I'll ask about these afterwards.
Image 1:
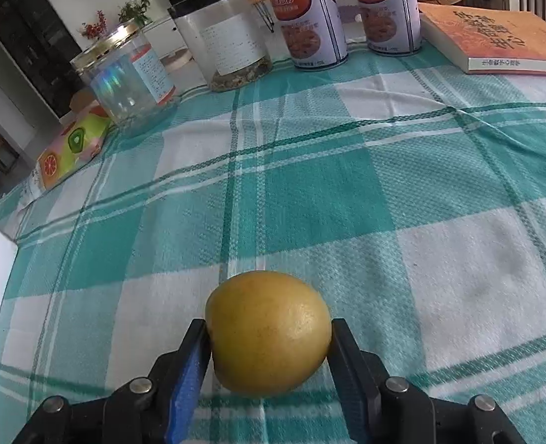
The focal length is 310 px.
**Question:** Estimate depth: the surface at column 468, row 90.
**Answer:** Depth: 20.5 centimeters.

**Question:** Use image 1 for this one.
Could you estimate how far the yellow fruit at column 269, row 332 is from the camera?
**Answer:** Depth: 9.2 centimeters.

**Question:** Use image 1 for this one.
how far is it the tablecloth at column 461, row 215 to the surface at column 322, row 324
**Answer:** 10.5 centimeters

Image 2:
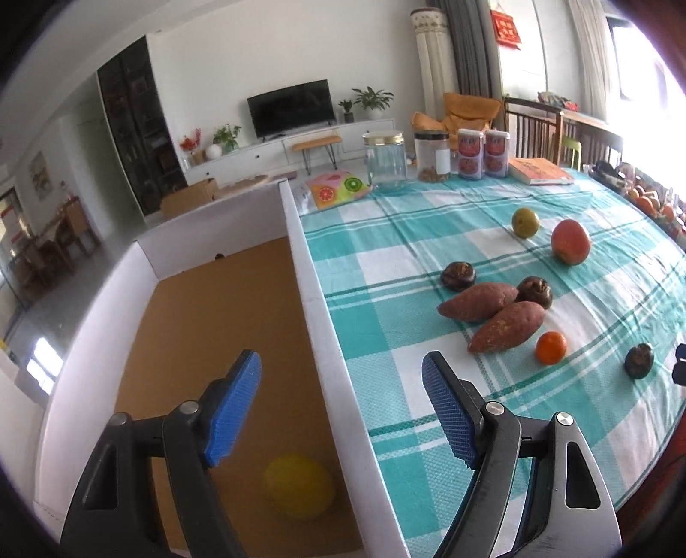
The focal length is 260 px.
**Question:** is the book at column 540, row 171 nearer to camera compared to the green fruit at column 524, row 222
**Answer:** no

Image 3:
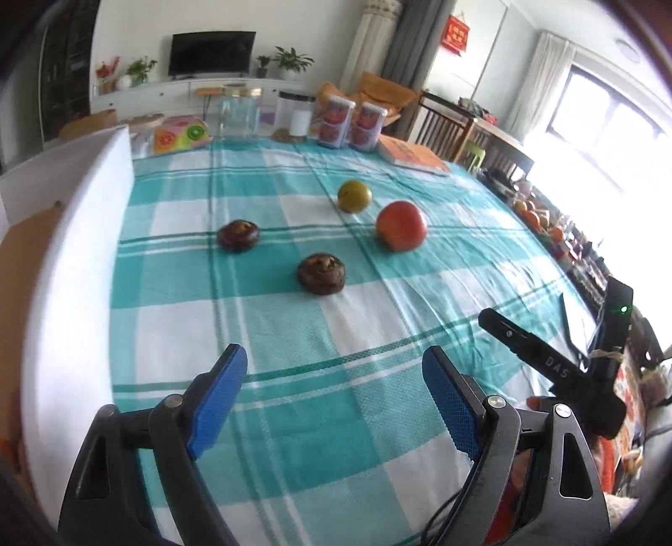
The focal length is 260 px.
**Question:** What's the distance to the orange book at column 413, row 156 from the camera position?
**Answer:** Close to 60.2 centimeters.

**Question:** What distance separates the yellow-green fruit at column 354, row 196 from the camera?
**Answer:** Looks like 35.0 centimeters.

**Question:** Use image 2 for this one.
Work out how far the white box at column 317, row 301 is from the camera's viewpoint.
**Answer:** 17.6 centimeters from the camera.

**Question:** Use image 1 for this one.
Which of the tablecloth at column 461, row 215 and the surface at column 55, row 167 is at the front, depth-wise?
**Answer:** The tablecloth at column 461, row 215 is closest.

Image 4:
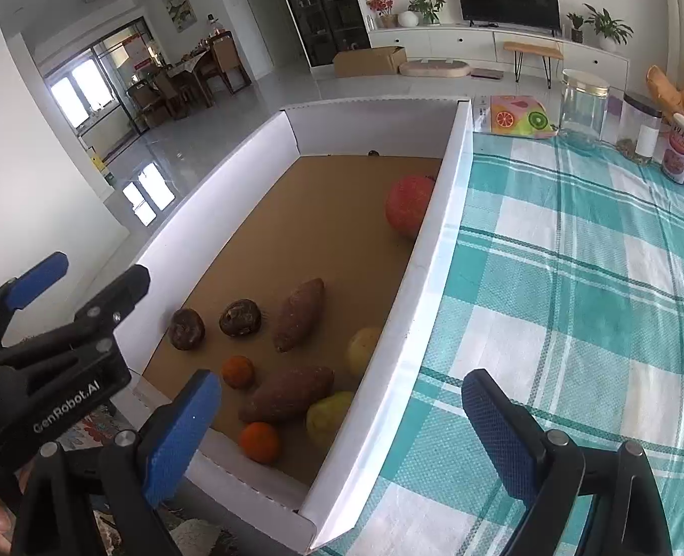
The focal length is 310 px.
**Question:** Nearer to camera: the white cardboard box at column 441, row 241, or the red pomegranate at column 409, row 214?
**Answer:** The white cardboard box, by the look of it.

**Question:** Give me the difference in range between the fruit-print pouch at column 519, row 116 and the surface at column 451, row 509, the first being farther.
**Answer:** Roughly 24.0 centimeters farther from the camera.

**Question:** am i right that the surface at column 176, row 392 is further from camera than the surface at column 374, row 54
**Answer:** no

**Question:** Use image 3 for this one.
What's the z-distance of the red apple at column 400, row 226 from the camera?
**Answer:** Its depth is about 30.3 centimeters.

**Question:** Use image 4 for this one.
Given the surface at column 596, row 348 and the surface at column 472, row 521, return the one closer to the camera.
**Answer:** The surface at column 472, row 521 is nearer.

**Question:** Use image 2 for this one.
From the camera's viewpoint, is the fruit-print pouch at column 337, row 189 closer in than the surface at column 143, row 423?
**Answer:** no

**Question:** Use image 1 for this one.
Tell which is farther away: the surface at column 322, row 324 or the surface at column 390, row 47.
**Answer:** The surface at column 390, row 47, it's more distant.

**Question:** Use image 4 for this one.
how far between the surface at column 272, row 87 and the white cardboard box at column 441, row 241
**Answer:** That's roughly 362.8 centimeters.

